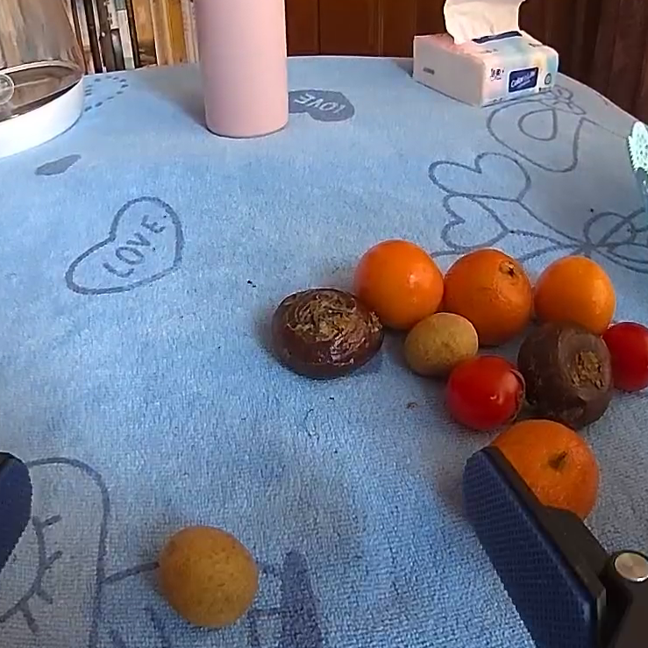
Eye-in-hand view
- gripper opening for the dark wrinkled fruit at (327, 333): 4.2 cm
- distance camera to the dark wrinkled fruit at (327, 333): 19.4 cm
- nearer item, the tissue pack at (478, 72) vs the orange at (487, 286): the orange
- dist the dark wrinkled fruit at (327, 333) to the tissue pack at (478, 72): 34.7 cm
